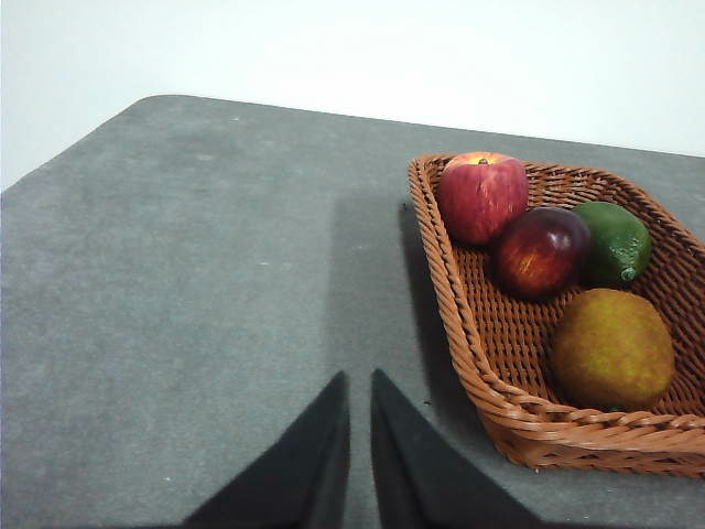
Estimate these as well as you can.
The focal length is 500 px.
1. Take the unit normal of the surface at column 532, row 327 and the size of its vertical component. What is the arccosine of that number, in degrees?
2°
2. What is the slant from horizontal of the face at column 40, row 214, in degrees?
0°
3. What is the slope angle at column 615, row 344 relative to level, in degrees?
31°
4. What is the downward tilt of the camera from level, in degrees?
33°
